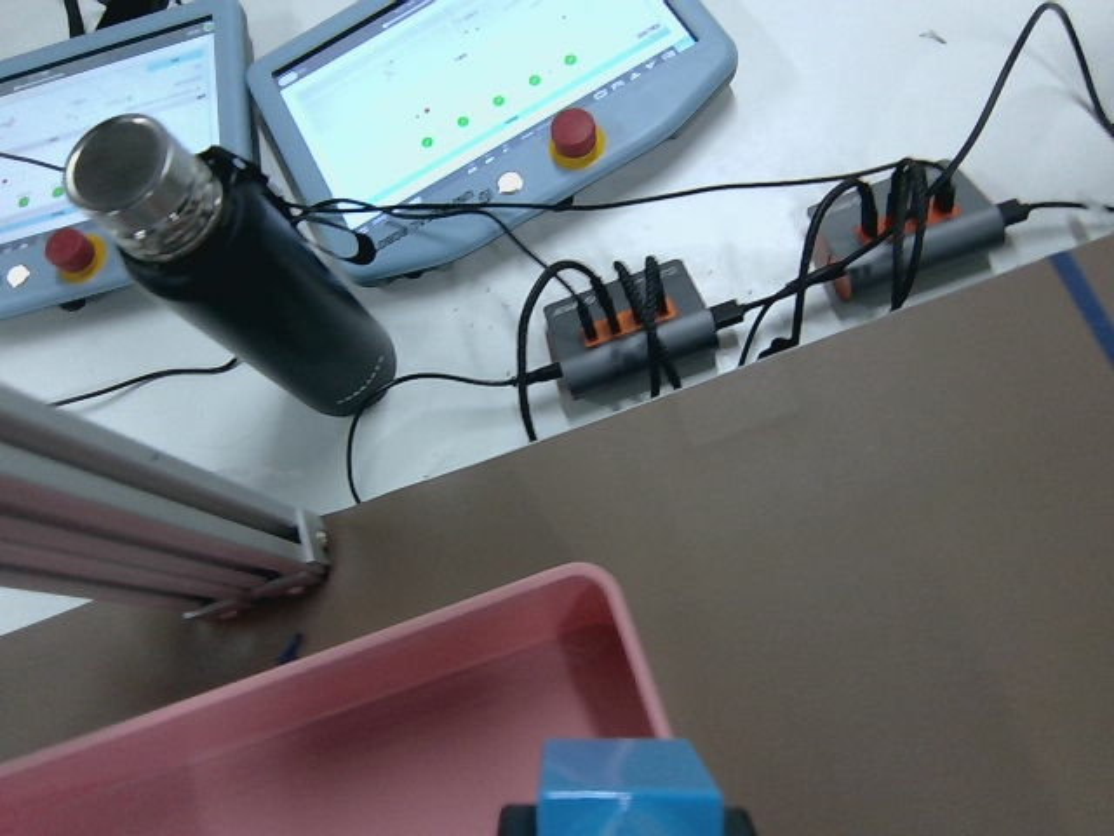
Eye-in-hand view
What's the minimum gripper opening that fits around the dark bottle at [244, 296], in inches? The dark bottle at [244, 296]: about 2.8 inches.
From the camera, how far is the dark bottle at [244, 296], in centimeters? Somewhere near 38.1 centimeters.
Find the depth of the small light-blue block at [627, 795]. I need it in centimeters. The small light-blue block at [627, 795] sits about 14.5 centimeters away.
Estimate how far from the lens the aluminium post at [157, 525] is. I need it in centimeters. Roughly 26.3 centimeters.
